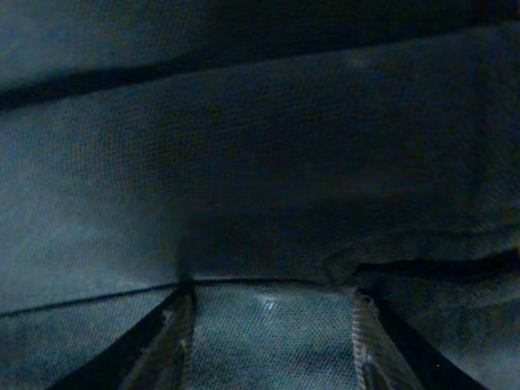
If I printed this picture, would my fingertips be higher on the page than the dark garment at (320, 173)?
no
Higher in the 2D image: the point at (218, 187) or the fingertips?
the point at (218, 187)
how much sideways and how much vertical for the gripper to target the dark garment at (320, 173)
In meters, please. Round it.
0.01 m to the right, then 0.04 m up
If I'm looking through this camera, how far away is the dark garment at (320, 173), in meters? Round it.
0.08 m
